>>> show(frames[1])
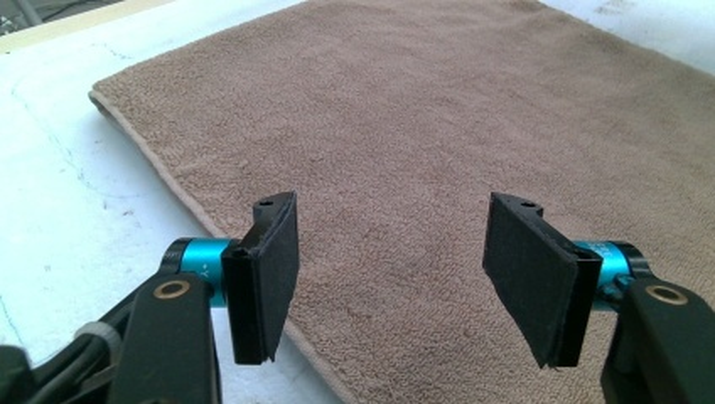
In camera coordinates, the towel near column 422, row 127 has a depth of 9.2 in.
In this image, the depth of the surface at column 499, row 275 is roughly 3.7 in.
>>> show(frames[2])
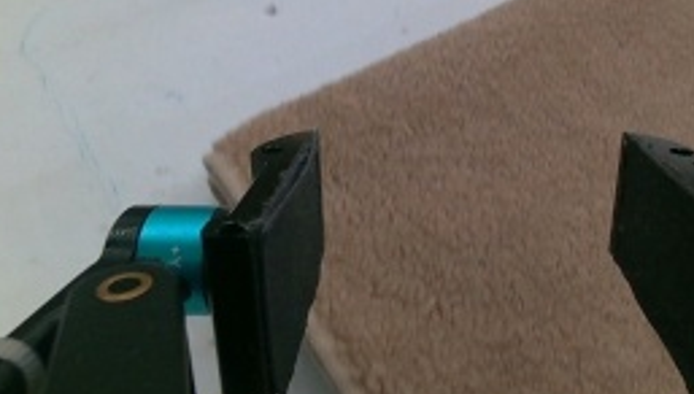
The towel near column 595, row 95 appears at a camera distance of 7.7 in.
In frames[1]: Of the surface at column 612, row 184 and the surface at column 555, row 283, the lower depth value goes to the surface at column 555, row 283.
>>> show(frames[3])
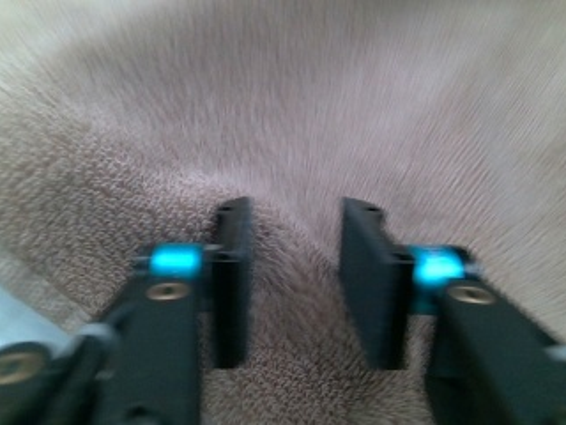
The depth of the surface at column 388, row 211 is 4.9 in.
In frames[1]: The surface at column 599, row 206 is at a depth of 8.0 in.
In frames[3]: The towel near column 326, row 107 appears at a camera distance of 5.9 in.
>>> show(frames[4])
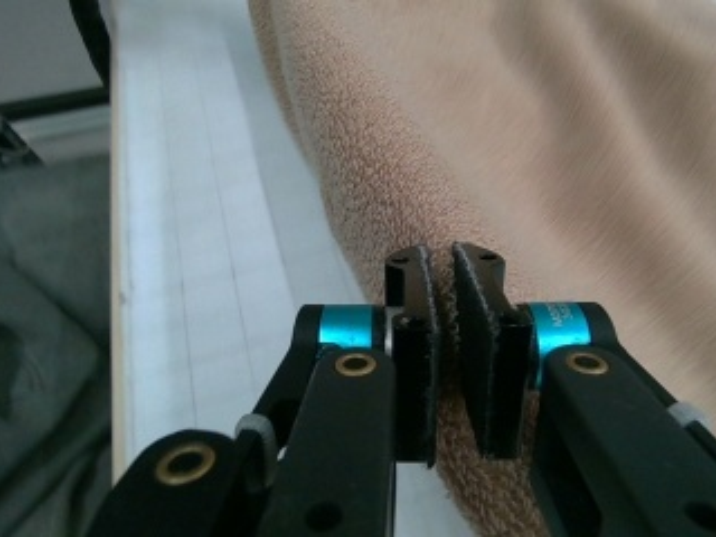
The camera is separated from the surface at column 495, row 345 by 3.0 in.
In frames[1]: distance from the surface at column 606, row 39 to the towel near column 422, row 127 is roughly 7.7 in
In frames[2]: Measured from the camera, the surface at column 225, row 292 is 3.0 in away.
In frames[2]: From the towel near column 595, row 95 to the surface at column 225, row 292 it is 6.5 in.
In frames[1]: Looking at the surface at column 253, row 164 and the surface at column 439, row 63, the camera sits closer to the surface at column 253, row 164.
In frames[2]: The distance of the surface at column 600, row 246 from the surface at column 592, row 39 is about 3.5 in.
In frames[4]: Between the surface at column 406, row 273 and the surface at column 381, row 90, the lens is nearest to the surface at column 406, row 273.
